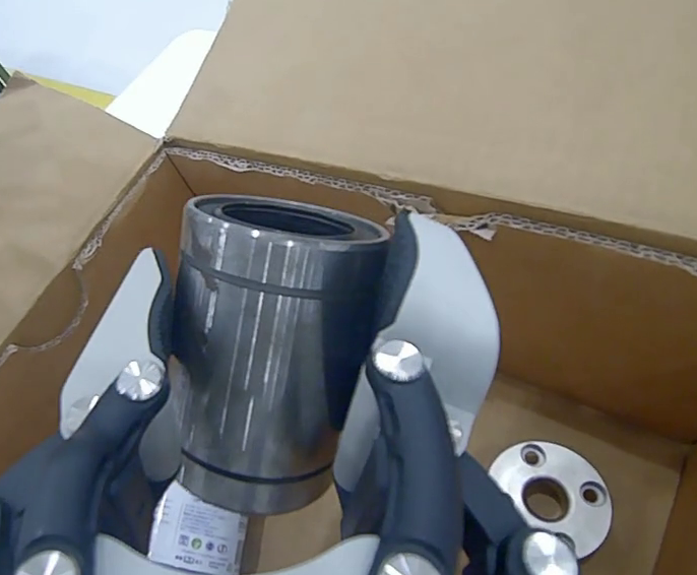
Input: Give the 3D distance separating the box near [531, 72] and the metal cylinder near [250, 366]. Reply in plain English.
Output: The Euclidean distance from the box near [531, 72] to the metal cylinder near [250, 366] measures 177 mm.
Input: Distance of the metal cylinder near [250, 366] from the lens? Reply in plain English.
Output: Seen from the camera, the metal cylinder near [250, 366] lies at a depth of 98 mm.
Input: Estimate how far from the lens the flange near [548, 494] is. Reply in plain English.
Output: From where the picture was taken, the flange near [548, 494] is about 283 mm away.
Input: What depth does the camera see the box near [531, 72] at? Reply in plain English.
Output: Along the camera's viewing axis, the box near [531, 72] is 207 mm out.
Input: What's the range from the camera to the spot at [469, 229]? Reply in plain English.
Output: The range from the camera to the spot at [469, 229] is 203 mm.
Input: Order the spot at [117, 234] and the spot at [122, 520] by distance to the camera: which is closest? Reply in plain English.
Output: For the spot at [117, 234] versus the spot at [122, 520], closer to the camera is the spot at [122, 520].
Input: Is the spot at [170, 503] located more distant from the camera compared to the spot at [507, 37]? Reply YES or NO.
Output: YES.
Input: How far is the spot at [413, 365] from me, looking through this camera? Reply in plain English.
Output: From where the picture was taken, the spot at [413, 365] is about 85 mm away.
